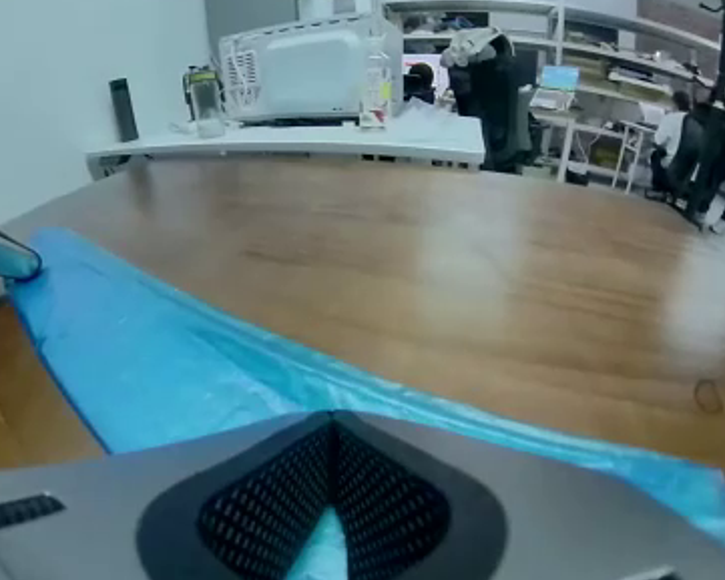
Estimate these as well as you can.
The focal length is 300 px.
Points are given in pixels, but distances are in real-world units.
how far away is the spot at pixel 306,119 from the spot at pixel 324,312 -> 68 cm.
Estimate how far from the lens the spot at pixel 306,119 is. -> 68 cm.
Is the spot at pixel 324,312 at less than 40 cm from the camera? -> Yes.
Which of the two, the spot at pixel 205,5 or the spot at pixel 177,167, is further from the camera? -> The spot at pixel 205,5.
